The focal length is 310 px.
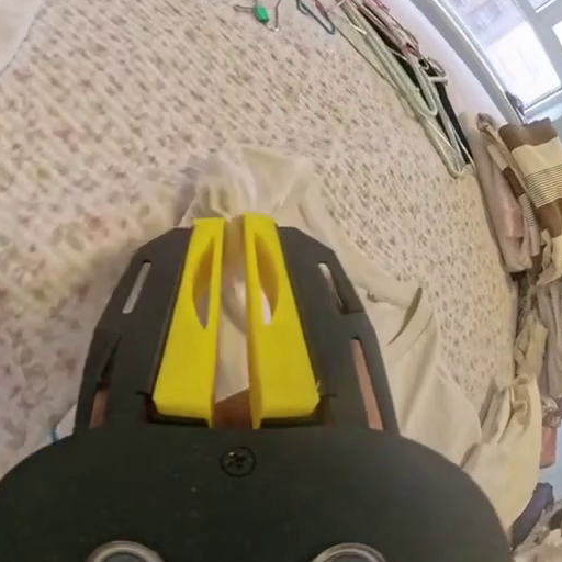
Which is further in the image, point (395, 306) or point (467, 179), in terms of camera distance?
point (467, 179)

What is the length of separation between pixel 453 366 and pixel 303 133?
0.376 m

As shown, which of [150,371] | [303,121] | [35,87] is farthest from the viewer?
[303,121]

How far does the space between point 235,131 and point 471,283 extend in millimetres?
463

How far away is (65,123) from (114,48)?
97 millimetres

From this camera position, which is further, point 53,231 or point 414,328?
point 414,328

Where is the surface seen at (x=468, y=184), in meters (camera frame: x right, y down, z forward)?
(0.400, -0.183, 0.566)

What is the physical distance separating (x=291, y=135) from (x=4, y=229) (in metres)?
0.278

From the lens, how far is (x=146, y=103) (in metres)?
0.214

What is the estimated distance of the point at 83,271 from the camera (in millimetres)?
167

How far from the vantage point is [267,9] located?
0.329 meters

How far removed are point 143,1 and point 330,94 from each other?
0.873ft

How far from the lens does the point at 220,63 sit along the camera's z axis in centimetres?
26.7

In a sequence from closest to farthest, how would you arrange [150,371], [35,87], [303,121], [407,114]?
[150,371] < [35,87] < [303,121] < [407,114]

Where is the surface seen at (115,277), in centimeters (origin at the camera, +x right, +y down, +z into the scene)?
(-10.6, 0.0, 18.0)

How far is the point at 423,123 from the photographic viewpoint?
0.499 m

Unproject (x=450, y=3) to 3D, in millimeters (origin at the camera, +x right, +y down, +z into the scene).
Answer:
(1223, -1726, 1329)

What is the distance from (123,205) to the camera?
18.5 cm

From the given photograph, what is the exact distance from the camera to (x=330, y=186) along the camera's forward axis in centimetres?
31.1

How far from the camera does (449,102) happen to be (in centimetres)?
59.4

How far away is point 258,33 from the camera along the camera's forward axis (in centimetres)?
30.8

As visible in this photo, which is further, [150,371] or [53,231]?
[53,231]

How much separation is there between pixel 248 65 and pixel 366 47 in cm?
33.2
